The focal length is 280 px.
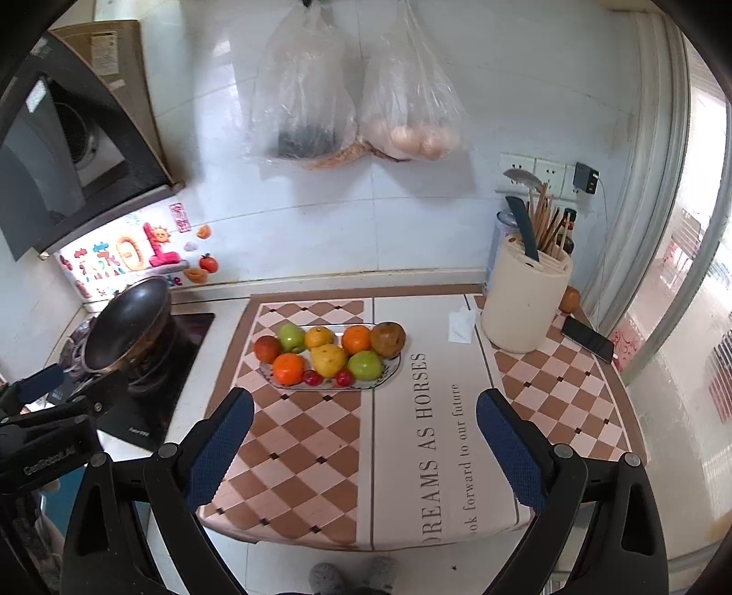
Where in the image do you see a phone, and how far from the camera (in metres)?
[588, 338], 0.517 metres

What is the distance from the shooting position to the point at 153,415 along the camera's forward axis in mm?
465

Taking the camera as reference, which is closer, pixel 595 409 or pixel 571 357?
pixel 595 409

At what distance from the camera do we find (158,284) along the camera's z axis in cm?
58.0

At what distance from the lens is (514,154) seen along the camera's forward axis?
0.462 m

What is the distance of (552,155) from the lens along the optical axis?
17.62 inches

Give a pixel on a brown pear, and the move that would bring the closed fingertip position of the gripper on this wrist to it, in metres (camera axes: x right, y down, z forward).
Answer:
[388, 339], offset (0.041, 0.013, 0.360)

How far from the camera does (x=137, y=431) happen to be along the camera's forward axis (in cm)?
43.2

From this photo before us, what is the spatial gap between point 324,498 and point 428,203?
0.589 metres

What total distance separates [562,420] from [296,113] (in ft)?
2.254

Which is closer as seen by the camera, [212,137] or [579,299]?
[212,137]

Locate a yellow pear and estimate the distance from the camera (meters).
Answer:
(328,360), 0.485 meters

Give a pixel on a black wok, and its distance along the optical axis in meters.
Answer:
(128, 325), 0.573 meters

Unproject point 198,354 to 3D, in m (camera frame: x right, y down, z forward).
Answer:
(-0.401, 0.104, 0.596)

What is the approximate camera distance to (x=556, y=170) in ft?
1.525

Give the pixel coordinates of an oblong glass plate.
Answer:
(392,370)

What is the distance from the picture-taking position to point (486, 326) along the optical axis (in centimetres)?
56.5

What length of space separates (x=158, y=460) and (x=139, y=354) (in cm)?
55.5

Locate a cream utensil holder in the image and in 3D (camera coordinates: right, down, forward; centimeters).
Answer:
[526, 300], at (28.9, -1.8, 44.5)

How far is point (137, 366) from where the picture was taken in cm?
46.0

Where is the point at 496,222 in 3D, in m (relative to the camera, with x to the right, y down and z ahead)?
(0.281, -0.188, 0.536)

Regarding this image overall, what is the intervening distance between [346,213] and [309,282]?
0.677 ft

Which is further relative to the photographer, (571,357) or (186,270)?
(186,270)
